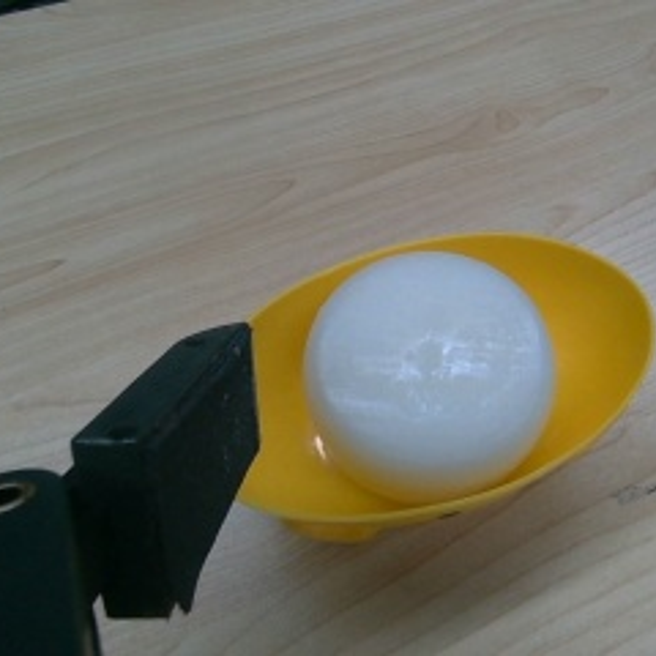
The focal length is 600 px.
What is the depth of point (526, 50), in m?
0.309
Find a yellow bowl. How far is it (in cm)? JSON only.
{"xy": [589, 299], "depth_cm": 17.8}
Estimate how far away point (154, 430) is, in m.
0.066
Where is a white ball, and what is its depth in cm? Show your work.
Position in the image: (427, 348)
Opposite edges: (399, 255), (460, 497)
Size in pixels = sqrt((460 - 399)^2 + (497 - 255)^2) = 250 px
Real size: about 6.5 cm
Depth = focal length * real size / size in pixels = 600 * 6.5 / 250 = 15.6 cm
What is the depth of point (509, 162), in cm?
26.8
